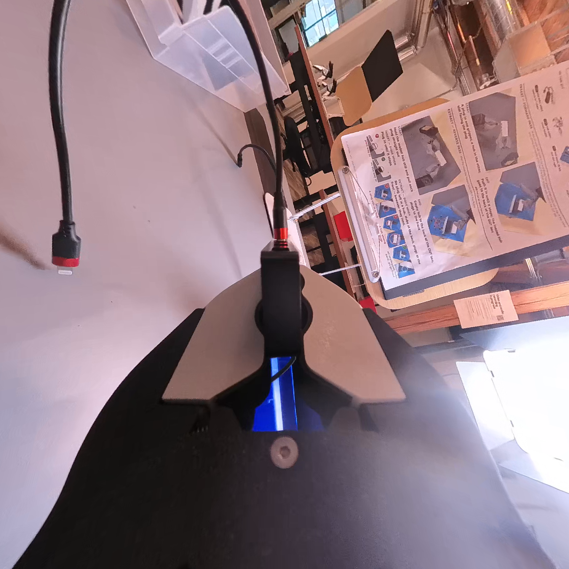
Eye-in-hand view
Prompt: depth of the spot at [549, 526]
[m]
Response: Approximately 3.475 meters.

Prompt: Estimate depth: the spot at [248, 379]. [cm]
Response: The depth is 6.8 centimeters.

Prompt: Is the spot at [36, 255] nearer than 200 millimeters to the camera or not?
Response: yes

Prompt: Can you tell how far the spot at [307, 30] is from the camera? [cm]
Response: Somewhere near 437.8 centimeters.

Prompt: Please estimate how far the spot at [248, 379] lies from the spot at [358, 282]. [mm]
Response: Just about 1905 millimeters.

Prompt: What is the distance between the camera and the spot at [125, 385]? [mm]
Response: Roughly 67 millimeters from the viewpoint.

